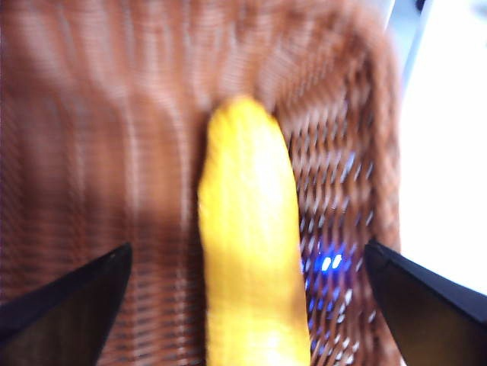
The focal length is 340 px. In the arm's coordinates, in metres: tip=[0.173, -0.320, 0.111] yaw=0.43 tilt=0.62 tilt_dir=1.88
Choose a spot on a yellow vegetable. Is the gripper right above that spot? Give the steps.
Yellow vegetable: pixel (251, 252)
Spot straight below the gripper: (240, 260)
Gap right in the picture ≈ 0.007 m
Gap up in the picture ≈ 0.005 m
Picture right, in the arm's axes = (cos(yaw), sin(yaw)) = (cos(0.43), sin(0.43)) = (0.909, 0.417)
Picture up, in the arm's axes = (-sin(yaw), cos(yaw)) = (-0.417, 0.909)
Move = gap right * picture right + gap up * picture up = 0.007 * (0.909, 0.417) + 0.005 * (-0.417, 0.909) = (0.004, 0.007) m
New position = tip + move = (0.173, -0.320) + (0.004, 0.007) = (0.177, -0.313) m
Distance to move = sqrt(0.004^2 + 0.007^2) = 0.008 m
Lined up (within 0.02 m)? 0.008 < 0.02, so yes
